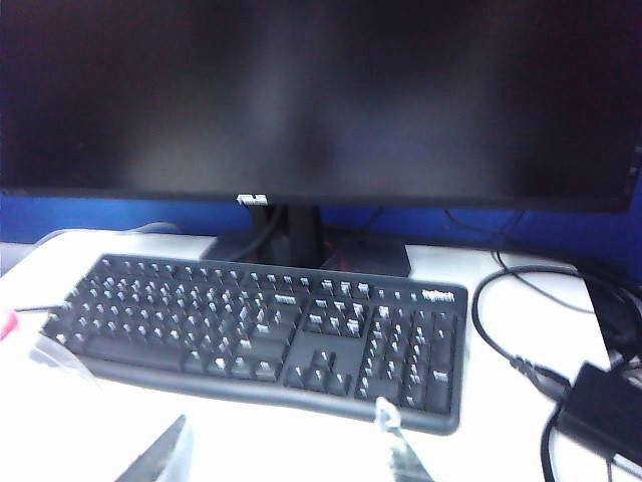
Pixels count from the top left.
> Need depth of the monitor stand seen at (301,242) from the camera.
approximately 49 cm
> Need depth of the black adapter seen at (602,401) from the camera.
approximately 34 cm
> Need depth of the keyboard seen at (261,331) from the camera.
approximately 44 cm
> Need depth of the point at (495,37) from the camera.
approximately 30 cm
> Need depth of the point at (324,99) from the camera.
approximately 35 cm
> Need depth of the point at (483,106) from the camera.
approximately 33 cm
